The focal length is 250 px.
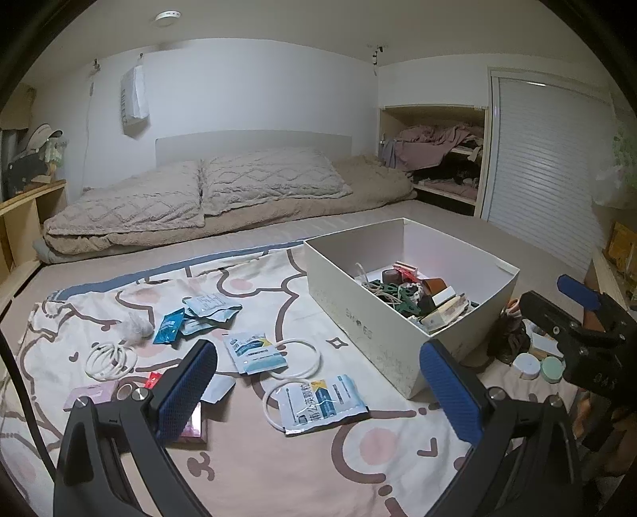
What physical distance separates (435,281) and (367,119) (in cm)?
141.2

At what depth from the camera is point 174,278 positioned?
481mm

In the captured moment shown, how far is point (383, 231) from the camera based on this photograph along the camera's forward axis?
529 mm

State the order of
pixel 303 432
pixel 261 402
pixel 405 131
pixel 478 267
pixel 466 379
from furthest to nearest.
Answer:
pixel 405 131
pixel 478 267
pixel 261 402
pixel 303 432
pixel 466 379

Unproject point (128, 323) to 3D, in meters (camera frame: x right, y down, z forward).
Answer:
(-0.323, 0.085, 0.324)

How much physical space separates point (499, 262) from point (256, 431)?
1.474ft

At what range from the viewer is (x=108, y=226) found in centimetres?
63.8

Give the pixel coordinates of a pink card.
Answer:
[101,392]

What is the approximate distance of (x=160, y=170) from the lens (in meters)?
0.86

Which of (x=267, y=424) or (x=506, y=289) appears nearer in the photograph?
(x=267, y=424)

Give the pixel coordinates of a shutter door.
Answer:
(546, 175)

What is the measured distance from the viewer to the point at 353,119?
1.34m

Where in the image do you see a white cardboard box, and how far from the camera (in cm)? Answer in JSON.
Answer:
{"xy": [358, 314], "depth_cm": 32.7}

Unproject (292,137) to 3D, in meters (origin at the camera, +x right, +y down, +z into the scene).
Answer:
(-0.137, -0.762, 1.213)

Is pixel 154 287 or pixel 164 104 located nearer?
pixel 154 287

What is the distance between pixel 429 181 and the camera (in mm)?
1315

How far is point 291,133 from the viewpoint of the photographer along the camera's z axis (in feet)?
3.94

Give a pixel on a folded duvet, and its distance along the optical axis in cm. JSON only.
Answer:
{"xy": [196, 203], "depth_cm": 82.3}

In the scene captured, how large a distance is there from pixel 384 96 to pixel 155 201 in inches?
59.47

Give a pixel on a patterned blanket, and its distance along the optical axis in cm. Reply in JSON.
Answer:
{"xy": [259, 457], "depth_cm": 19.5}

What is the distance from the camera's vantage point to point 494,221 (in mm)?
966

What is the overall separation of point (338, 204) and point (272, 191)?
29.7cm
